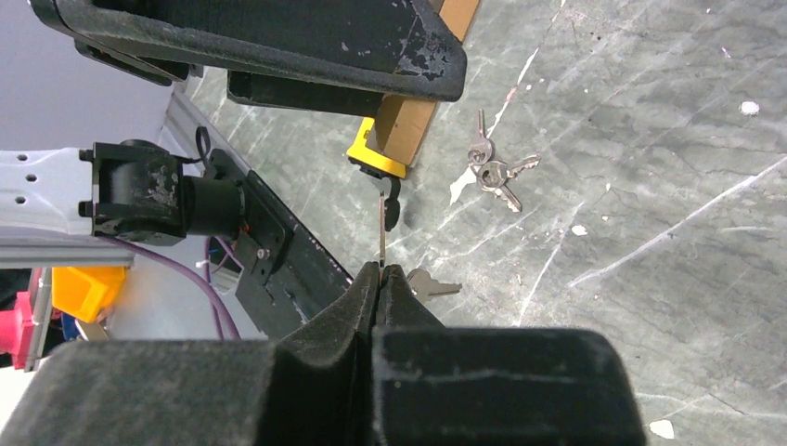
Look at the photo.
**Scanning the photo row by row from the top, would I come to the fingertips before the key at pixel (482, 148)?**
No

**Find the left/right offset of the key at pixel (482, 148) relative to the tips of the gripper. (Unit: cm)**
6.0 centimeters to the right

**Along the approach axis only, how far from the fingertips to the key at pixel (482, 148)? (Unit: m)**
Approximately 0.131 meters

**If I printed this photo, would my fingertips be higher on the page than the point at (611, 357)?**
Yes

